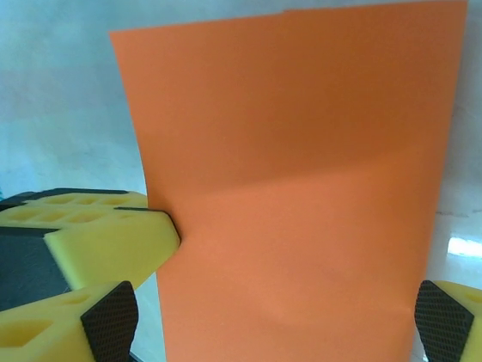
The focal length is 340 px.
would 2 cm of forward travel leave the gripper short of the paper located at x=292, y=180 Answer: yes
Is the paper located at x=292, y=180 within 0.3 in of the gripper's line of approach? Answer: no
